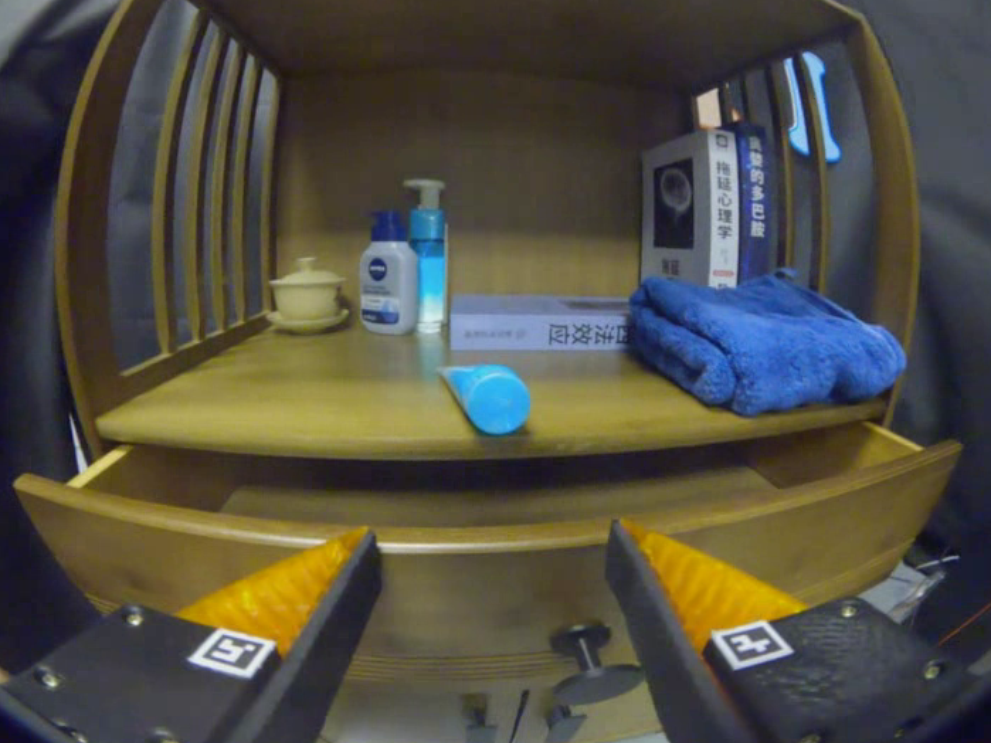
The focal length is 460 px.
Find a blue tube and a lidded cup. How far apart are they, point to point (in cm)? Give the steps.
Blue tube: pixel (486, 396), depth ≈ 21.0 cm
Lidded cup: pixel (308, 292), depth ≈ 43.4 cm
Offset in the image plane ≈ 20.8 cm
Depth offset = 43.4 - 21.0 = 22.4 cm
Distance = sqrt(offset in the image plane^2 + depth offset^2) = sqrt(20.8^2 + 22.4^2) = 30.6 cm
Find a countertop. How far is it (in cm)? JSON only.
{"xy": [343, 406], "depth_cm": 25.4}
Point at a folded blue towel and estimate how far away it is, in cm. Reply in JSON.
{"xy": [763, 342], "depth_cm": 23.7}
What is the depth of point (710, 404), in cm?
26.3
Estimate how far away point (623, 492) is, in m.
0.36
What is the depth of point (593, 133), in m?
0.51
